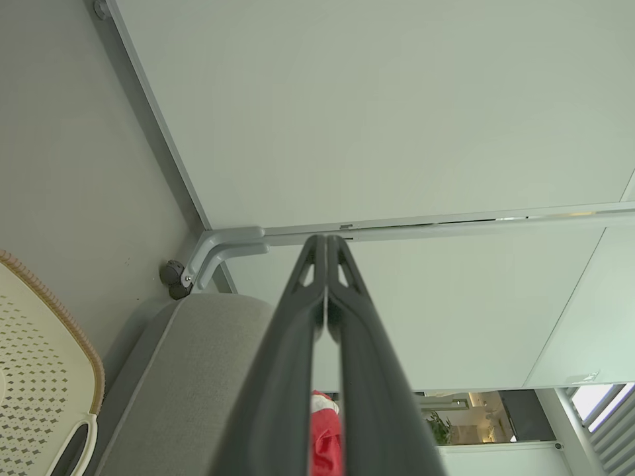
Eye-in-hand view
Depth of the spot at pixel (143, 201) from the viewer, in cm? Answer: Its depth is about 78.3 cm.
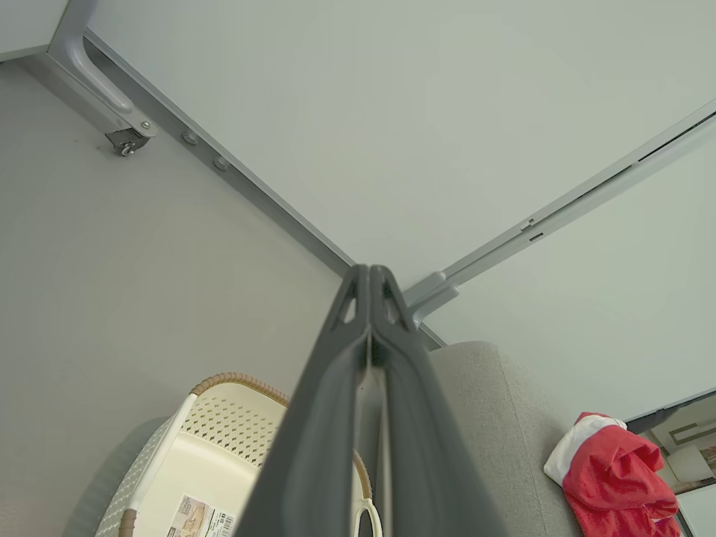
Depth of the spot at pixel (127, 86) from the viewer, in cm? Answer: Its depth is about 74.6 cm.
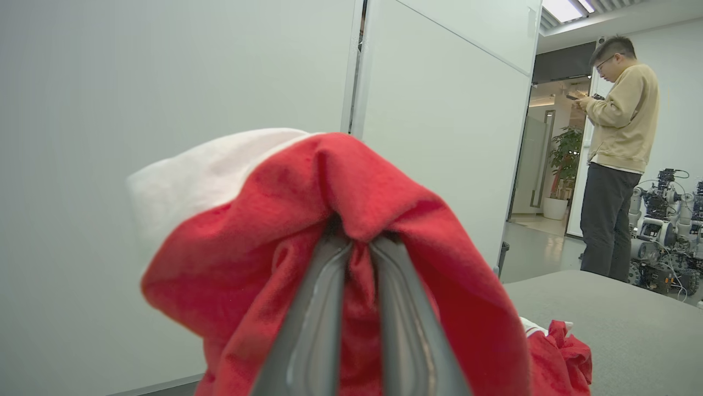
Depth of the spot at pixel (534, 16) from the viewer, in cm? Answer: Its depth is about 121.7 cm.
